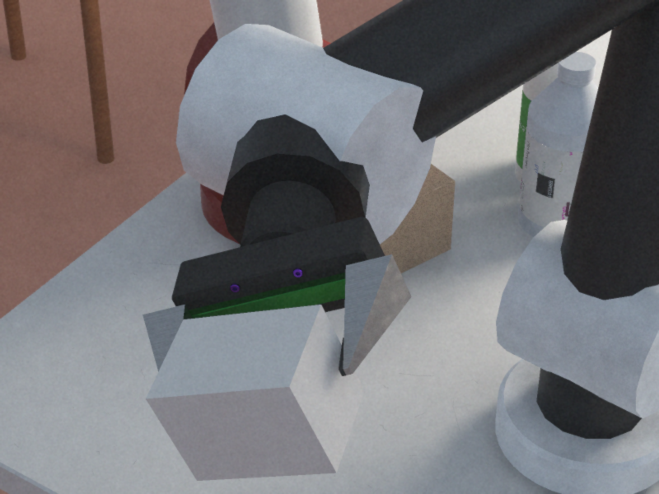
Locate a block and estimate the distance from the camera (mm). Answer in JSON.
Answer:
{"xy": [257, 394], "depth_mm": 673}

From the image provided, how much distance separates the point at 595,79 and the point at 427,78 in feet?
2.298

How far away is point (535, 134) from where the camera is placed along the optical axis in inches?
49.52

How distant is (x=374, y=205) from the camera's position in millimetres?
855

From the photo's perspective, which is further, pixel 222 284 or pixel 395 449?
pixel 395 449

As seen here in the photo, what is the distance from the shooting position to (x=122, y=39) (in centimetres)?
286.2

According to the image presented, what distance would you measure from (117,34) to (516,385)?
1.900m

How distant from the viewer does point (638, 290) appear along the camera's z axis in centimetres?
100.3

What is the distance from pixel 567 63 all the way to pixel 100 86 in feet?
4.417

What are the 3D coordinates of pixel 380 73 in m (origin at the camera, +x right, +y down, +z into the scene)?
(0.028, -0.095, 0.844)

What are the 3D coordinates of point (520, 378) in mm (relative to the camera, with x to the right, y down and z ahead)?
(139, 96, 1125)

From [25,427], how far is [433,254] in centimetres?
37.0

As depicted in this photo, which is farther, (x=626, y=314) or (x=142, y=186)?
(x=142, y=186)

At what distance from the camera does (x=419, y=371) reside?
1.181 m

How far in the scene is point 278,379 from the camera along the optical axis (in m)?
0.671

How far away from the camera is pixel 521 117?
1344 mm

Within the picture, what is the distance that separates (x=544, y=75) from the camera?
1.303 metres

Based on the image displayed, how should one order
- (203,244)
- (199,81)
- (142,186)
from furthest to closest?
(142,186) > (203,244) > (199,81)
